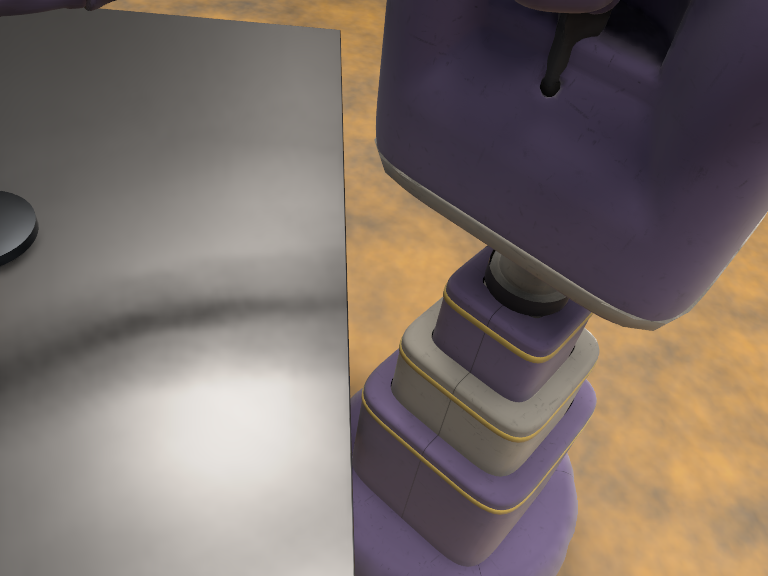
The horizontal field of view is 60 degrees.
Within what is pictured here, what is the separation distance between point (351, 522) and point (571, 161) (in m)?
0.390

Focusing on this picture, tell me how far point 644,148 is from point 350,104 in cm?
217.3

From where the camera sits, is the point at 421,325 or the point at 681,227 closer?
the point at 681,227

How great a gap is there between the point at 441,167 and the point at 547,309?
313 millimetres

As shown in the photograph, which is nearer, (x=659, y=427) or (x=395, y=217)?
(x=659, y=427)

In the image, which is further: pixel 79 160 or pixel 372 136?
pixel 372 136

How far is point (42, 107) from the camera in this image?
0.972 meters

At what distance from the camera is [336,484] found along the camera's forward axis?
630 millimetres

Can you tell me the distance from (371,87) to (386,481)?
190.3 centimetres

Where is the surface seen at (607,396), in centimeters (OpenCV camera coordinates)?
(61.1, 29.7, 180.1)

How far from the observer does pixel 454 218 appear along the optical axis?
756 millimetres

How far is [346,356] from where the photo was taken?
0.733m

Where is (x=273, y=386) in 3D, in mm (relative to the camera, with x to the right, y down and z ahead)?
(-117, 104, 695)

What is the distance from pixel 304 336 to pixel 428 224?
1492mm

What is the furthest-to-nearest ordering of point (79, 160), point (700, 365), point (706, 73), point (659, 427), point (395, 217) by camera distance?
point (395, 217), point (700, 365), point (659, 427), point (79, 160), point (706, 73)

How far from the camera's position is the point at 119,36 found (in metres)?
1.133

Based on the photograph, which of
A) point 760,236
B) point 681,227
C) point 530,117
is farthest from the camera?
point 760,236

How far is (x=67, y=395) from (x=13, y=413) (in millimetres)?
49

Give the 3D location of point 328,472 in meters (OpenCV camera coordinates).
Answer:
(-0.054, 0.178, 0.637)

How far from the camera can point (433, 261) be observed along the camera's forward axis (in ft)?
6.812

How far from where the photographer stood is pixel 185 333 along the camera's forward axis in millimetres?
727

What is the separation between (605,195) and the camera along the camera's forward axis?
60.1cm

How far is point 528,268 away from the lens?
28.32 inches
